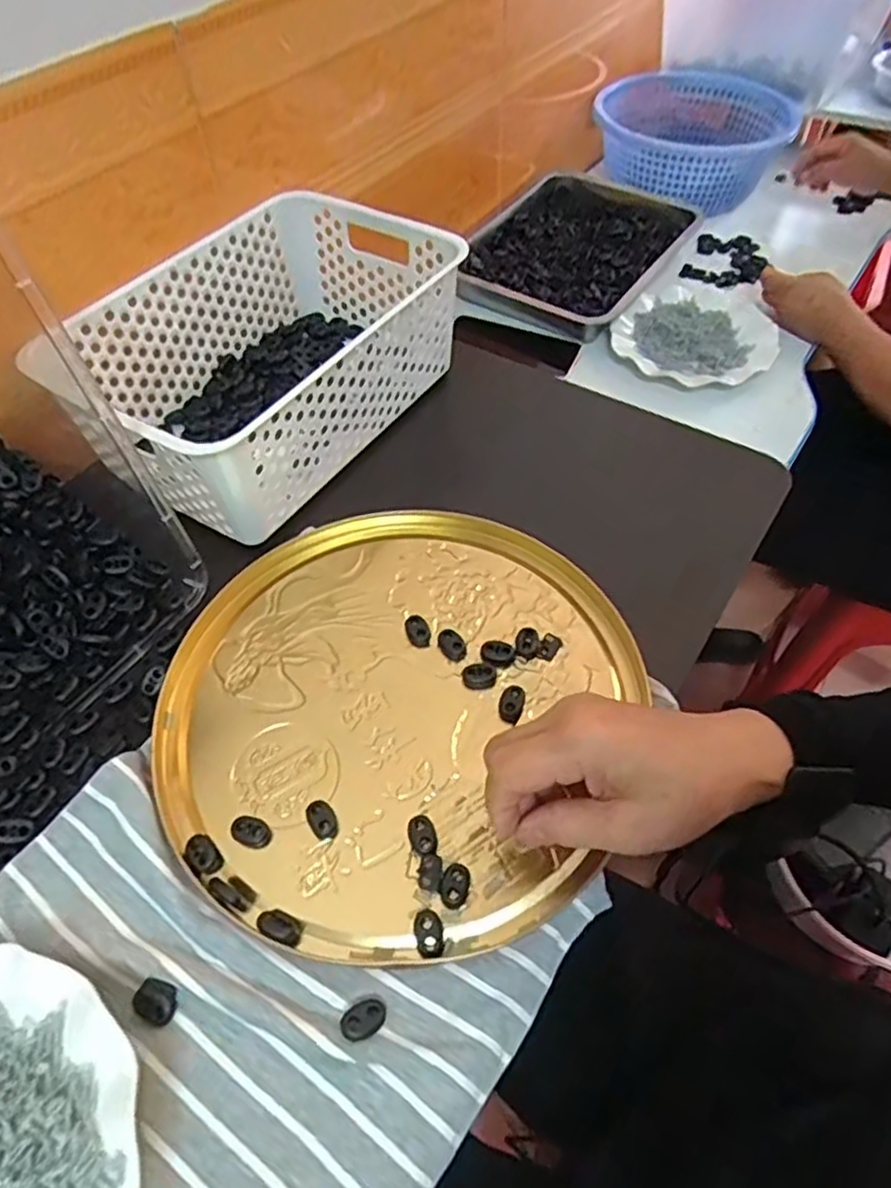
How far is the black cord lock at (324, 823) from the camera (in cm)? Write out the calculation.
Opposite edges: (321, 800), (321, 841)
Physical size ≈ 2.3 cm
Size in the image = 841 - 800 = 41 px
Focal length ≈ 710 px
Depth = focal length · physical size / size in the image = 710 · 2.3 / 41 = 39.8 cm
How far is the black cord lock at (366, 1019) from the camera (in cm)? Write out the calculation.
Opposite edges: (340, 1019), (385, 1019)
Physical size ≈ 2.2 cm
Size in the image = 385 - 340 = 45 px
Depth = focal length · physical size / size in the image = 710 · 2.2 / 45 = 34.7 cm
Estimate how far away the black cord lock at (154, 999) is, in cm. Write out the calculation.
Opposite edges: (154, 977), (155, 1028)
Physical size ≈ 2.5 cm
Size in the image = √((155 - 154)² + (1028 - 977)²) = 51 px
Depth = focal length · physical size / size in the image = 710 · 2.5 / 51 = 34.8 cm
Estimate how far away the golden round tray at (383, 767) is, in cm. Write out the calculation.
Opposite edges: (156, 701), (650, 701)
Physical size ≈ 30.8 cm
Size in the image = 650 - 156 = 494 px
Depth = focal length · physical size / size in the image = 710 · 30.8 / 494 = 44.3 cm
